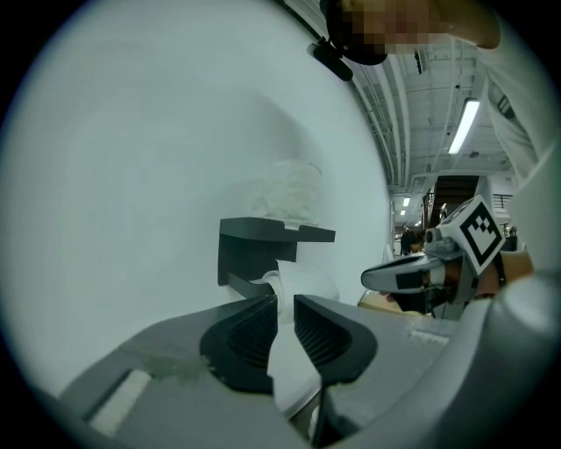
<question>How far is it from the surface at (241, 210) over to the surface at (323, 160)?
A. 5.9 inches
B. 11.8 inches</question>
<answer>B. 11.8 inches</answer>
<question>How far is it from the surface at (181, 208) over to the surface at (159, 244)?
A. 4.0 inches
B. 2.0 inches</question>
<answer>B. 2.0 inches</answer>
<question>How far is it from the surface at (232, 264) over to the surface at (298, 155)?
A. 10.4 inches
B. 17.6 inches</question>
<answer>A. 10.4 inches</answer>
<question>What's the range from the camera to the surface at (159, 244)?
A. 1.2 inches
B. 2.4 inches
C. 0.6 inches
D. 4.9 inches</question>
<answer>D. 4.9 inches</answer>
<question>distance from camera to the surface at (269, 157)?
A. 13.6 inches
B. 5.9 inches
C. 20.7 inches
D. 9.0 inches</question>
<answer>D. 9.0 inches</answer>
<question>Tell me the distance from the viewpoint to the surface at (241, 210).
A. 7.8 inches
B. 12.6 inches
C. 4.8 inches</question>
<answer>A. 7.8 inches</answer>
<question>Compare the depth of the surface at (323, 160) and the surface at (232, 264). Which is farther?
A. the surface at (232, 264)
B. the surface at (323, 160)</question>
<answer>B. the surface at (323, 160)</answer>
